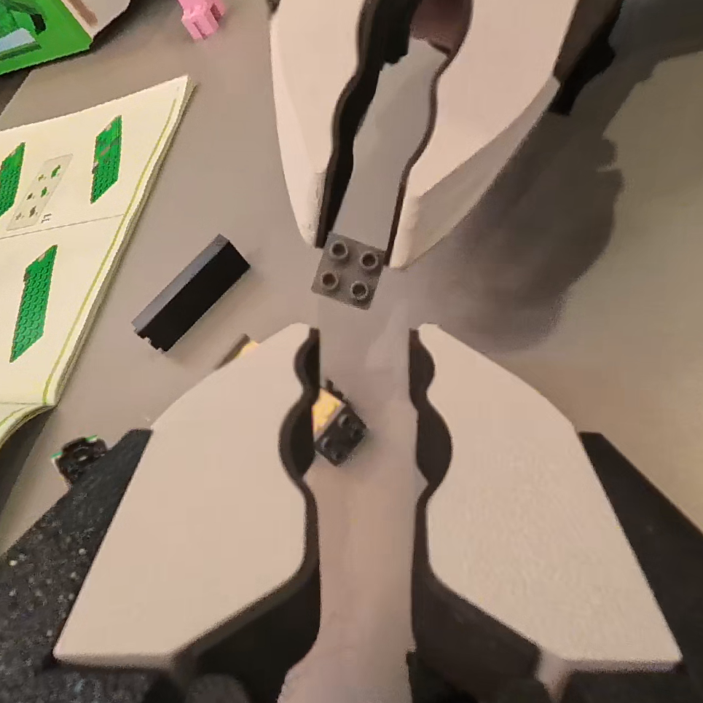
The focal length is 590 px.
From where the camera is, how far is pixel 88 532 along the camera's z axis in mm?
77

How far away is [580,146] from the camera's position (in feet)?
0.677

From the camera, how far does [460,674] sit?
7.4 centimetres

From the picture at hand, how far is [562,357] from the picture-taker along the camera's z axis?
0.552 feet

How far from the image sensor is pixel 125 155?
1.057 ft

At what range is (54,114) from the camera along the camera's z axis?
0.391 m

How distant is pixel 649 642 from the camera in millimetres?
63

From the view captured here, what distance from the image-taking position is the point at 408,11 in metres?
0.164
